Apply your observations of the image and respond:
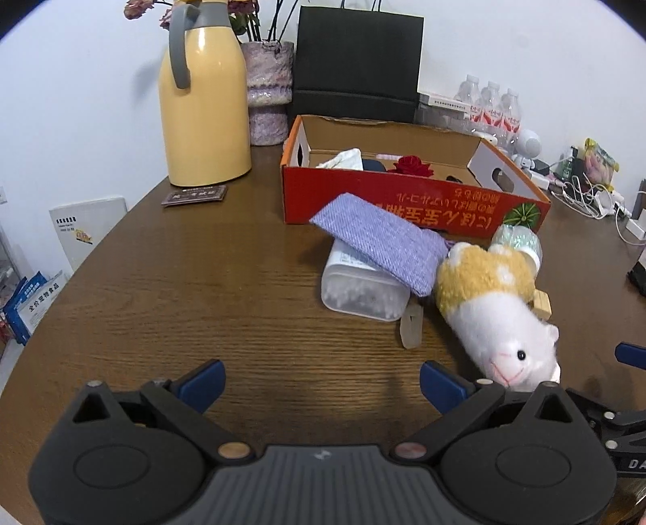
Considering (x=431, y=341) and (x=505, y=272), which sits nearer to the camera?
(x=505, y=272)

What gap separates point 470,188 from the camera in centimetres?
27.7

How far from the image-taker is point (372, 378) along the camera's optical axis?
185mm

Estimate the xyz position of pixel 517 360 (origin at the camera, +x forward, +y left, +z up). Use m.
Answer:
(0.145, -0.113, -0.040)

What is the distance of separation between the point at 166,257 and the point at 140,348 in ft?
0.377

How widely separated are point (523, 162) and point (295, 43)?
0.650 metres

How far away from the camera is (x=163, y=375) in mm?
175

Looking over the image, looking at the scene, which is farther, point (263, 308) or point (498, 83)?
point (498, 83)

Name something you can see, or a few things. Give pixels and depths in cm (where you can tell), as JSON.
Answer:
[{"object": "crumpled white cloth", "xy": [343, 158], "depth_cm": 37.0}, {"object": "clear plastic tub", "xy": [359, 294]}, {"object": "red cardboard box", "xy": [403, 198], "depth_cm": 29.2}, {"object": "purple woven pouch", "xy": [379, 242], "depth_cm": 20.2}, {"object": "bench", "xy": [202, 290], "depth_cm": 23.8}]

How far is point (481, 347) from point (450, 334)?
0.169ft

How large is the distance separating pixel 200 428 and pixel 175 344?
149 millimetres

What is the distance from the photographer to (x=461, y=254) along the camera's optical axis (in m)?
0.193

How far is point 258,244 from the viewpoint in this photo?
0.291m

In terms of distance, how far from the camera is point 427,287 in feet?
0.619

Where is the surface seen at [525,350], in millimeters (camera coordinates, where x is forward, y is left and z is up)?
(148, -121, -35)

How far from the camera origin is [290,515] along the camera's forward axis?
0.041 m

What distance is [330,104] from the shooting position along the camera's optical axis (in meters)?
0.526

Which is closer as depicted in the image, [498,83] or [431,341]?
[431,341]
